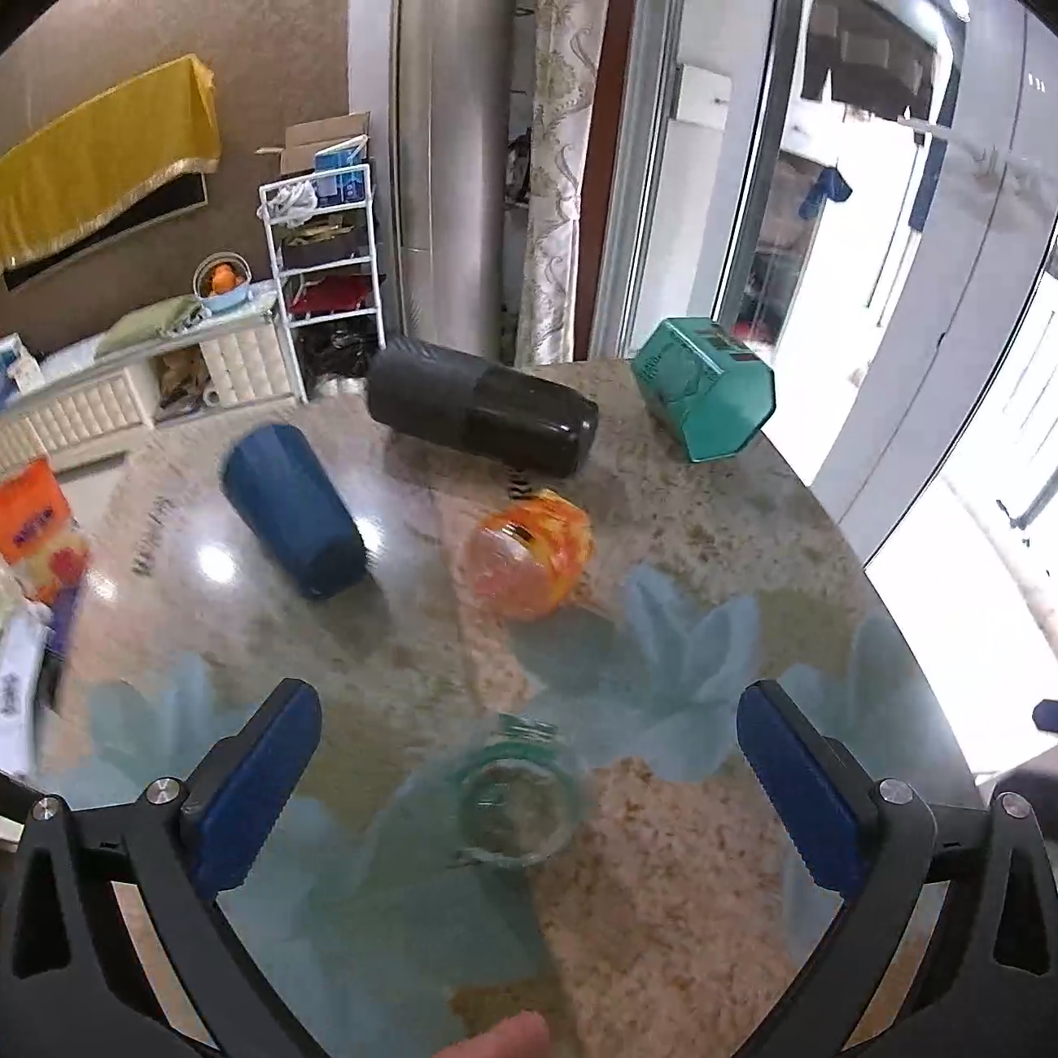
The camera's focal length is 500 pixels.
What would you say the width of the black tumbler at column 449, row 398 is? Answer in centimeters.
I'd say 7cm.
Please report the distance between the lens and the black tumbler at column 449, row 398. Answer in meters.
It's 0.35m away.
